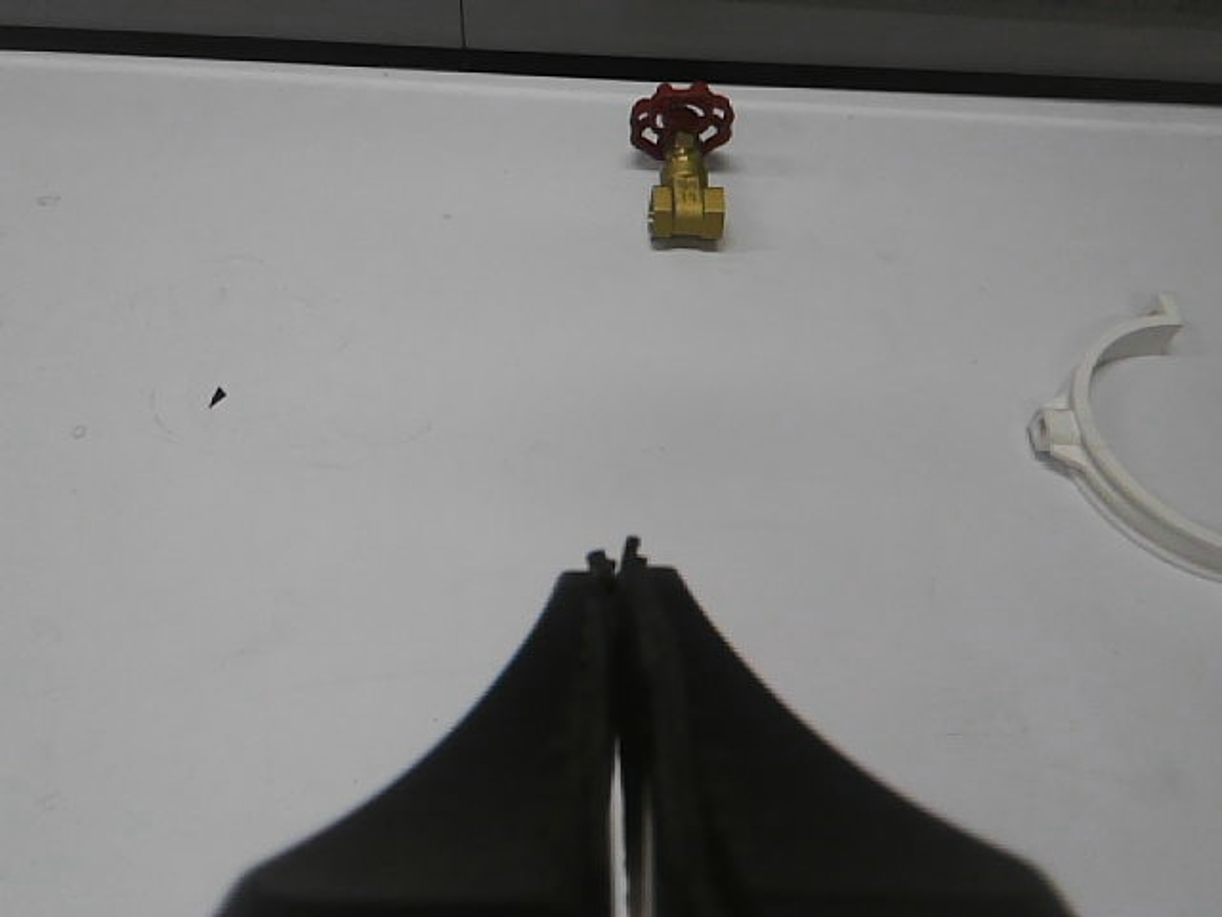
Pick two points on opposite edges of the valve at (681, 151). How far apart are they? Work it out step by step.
Actual span ≈ 7.1 cm
Edge pixels: (681, 88), (681, 235)
Span in pixels = 235 − 88 = 147 px
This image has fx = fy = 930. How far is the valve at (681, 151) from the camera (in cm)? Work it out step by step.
Depth = focal length × actual span / span in pixels = 930 × 7.1 / 147 = 44.9 cm
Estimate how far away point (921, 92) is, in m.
0.535
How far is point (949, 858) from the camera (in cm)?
6.2
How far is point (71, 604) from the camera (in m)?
0.324
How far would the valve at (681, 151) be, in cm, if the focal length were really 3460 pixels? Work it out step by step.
Depth = focal length × actual span / span in pixels = 3460 × 7.1 / 147 = 167.1 cm
